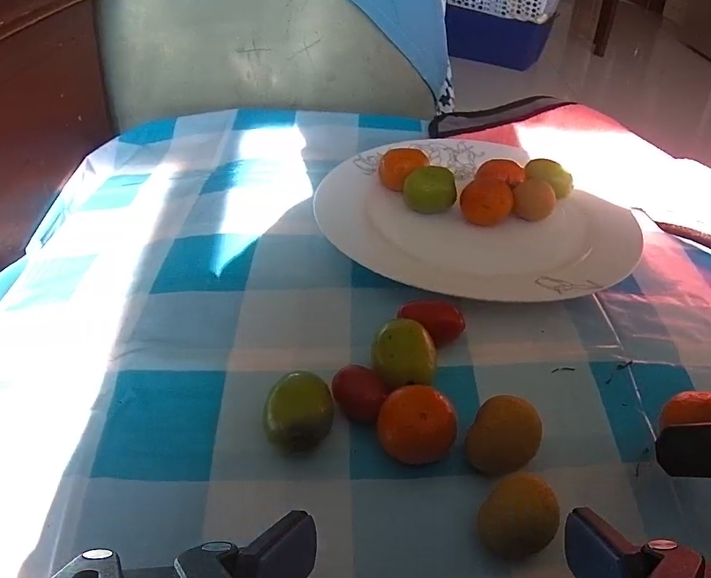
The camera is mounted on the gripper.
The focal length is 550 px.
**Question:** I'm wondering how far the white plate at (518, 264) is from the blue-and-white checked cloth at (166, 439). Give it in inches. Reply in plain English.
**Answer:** That's roughly 8.0 inches.

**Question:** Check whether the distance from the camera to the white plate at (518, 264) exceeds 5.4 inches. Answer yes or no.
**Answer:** Yes

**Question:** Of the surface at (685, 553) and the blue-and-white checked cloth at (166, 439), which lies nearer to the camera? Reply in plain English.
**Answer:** The surface at (685, 553) is the nearer one.

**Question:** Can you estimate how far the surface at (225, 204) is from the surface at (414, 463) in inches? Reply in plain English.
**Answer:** ~9.4 inches

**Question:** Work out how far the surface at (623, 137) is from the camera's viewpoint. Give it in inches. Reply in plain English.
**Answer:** Close to 16.0 inches.

